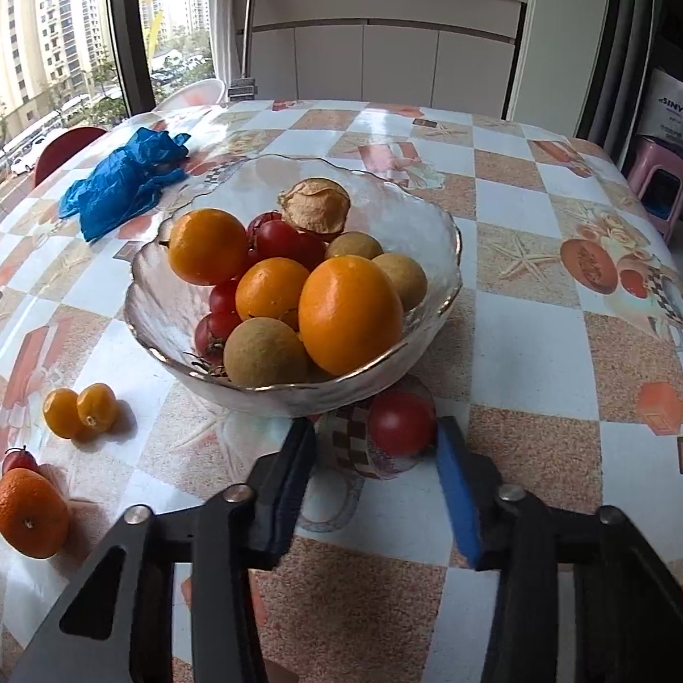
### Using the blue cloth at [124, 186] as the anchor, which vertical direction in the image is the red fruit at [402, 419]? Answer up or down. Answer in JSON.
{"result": "down"}

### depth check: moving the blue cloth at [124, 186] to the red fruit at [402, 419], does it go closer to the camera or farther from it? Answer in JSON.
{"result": "closer"}

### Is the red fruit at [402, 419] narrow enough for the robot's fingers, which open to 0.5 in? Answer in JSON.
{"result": false}

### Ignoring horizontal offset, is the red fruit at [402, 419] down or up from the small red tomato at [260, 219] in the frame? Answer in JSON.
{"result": "down"}

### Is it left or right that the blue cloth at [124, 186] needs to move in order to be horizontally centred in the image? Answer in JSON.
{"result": "right"}

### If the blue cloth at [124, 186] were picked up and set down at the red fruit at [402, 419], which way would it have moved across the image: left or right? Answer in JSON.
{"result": "right"}

